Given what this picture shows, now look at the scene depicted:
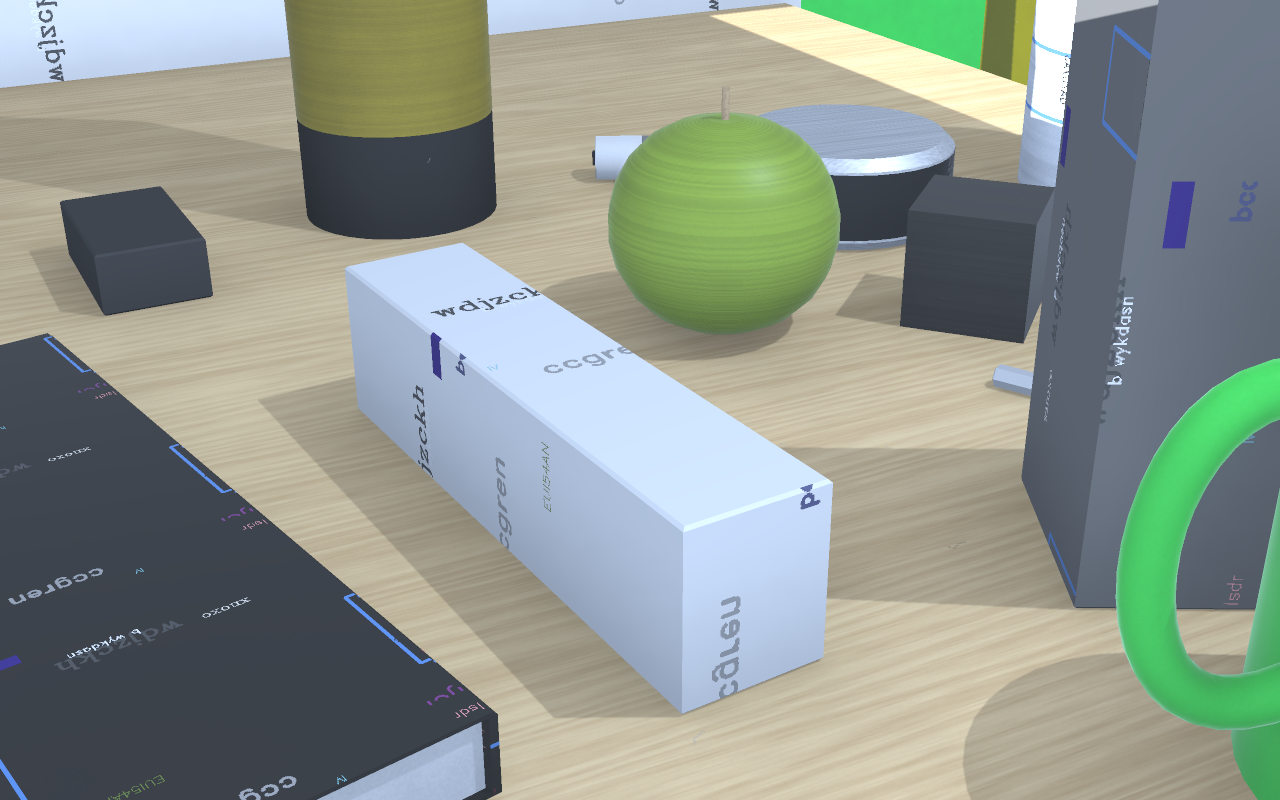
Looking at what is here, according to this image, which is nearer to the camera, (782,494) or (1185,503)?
(1185,503)

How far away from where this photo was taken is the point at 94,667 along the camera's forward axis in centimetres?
30.2

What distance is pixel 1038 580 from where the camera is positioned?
365 mm

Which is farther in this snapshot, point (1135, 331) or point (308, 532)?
point (308, 532)

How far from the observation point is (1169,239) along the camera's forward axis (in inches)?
12.35

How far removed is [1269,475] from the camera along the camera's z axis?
33.7cm

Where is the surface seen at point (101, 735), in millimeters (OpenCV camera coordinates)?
(-100, 62, 283)

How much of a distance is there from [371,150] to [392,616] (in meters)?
0.26

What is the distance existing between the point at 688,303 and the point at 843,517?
106mm

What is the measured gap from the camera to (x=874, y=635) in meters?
0.34

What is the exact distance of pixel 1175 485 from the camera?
25.2 centimetres

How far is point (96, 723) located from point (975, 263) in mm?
307

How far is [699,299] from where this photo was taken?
1.538 ft

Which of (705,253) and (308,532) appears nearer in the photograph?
(308,532)

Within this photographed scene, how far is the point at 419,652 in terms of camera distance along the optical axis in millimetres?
306

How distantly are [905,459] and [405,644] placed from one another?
0.17 metres

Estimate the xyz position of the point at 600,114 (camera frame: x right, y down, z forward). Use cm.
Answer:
(-1.9, -13.9, 74.5)
